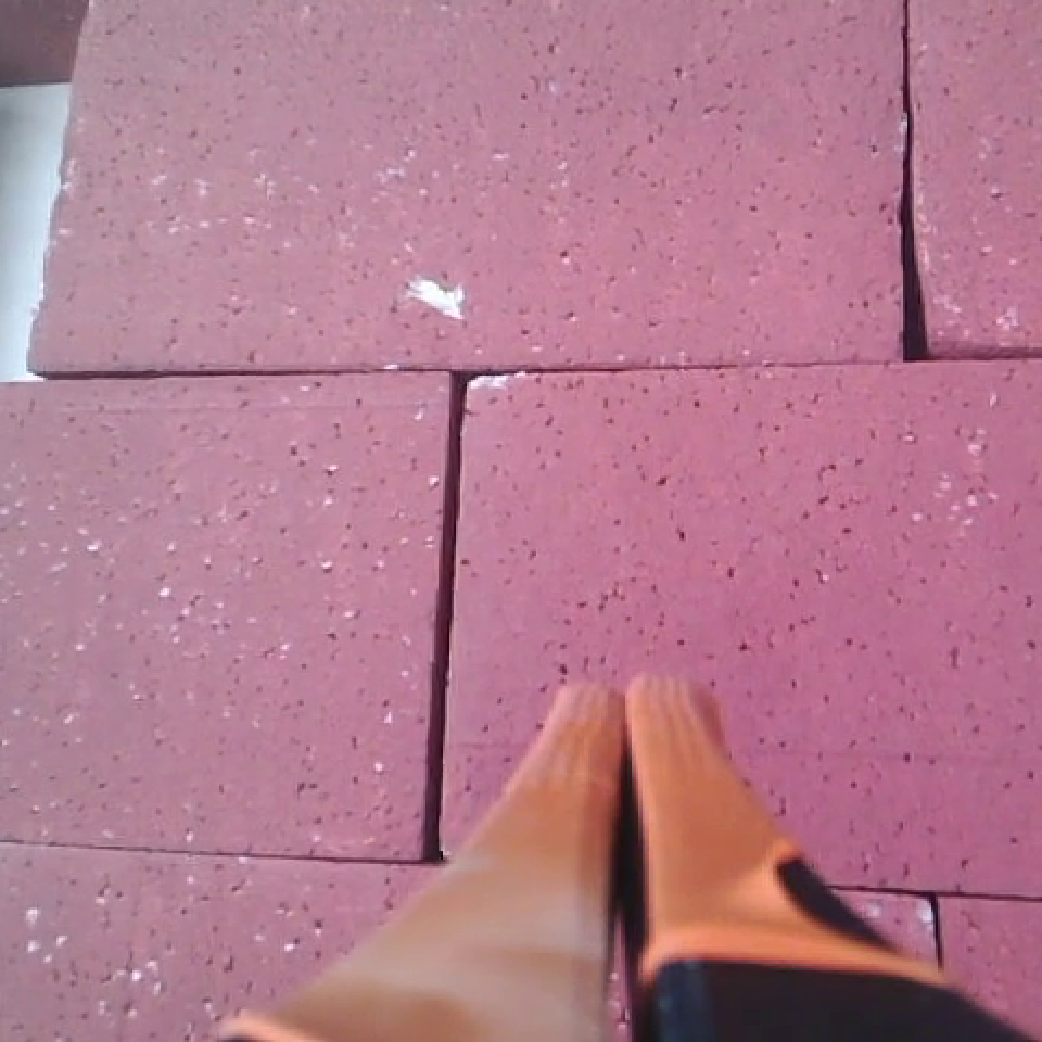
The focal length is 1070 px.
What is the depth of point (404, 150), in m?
0.291
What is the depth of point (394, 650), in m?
0.261
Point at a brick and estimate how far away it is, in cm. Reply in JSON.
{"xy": [1001, 608], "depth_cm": 23.9}
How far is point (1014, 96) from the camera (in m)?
0.265
